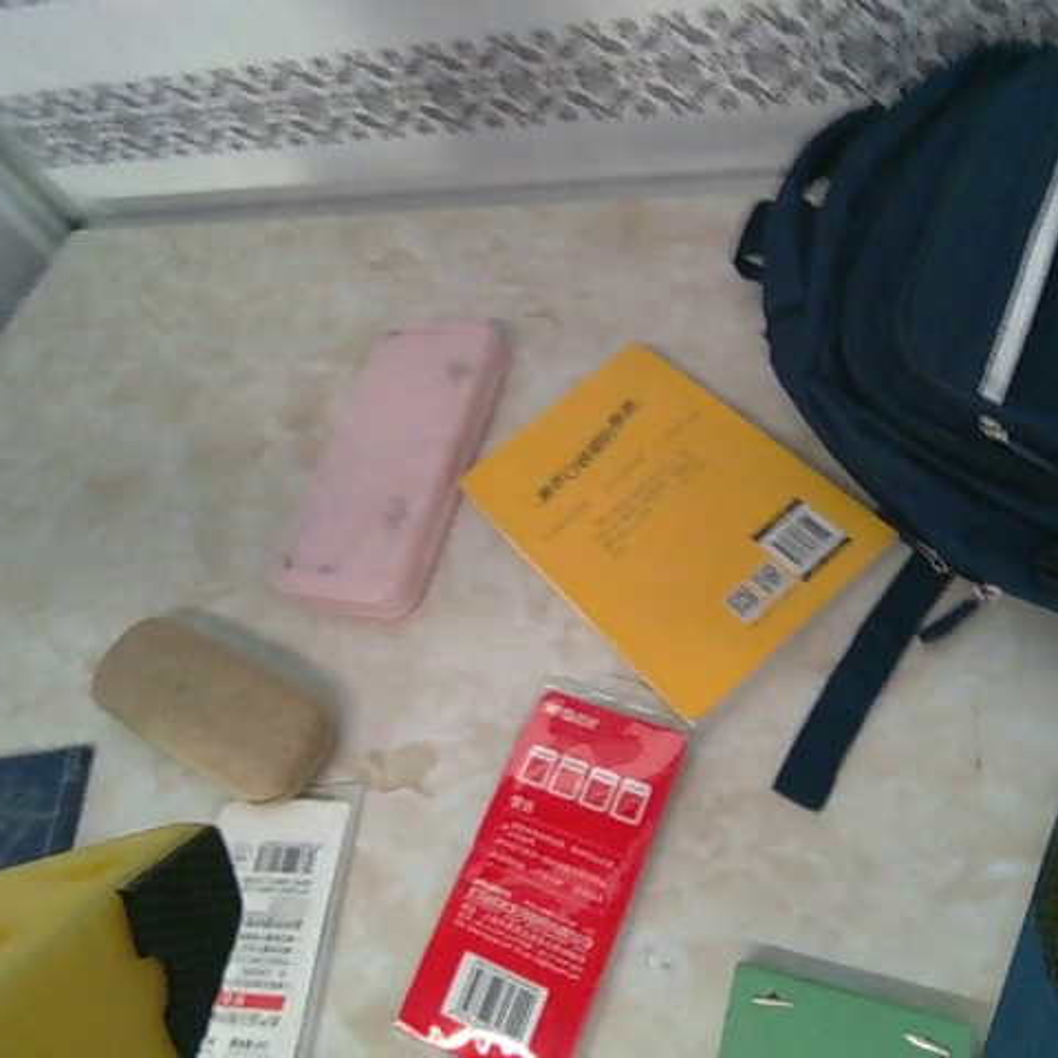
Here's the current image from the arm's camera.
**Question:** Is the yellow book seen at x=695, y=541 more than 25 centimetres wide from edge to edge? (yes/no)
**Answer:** no

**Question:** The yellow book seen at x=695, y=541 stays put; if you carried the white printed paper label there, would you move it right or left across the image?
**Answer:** right

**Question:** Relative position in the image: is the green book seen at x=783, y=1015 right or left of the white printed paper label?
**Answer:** right

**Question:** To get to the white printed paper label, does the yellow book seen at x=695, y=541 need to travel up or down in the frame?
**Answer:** down

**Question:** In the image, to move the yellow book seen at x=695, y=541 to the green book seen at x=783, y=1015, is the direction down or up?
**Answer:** down

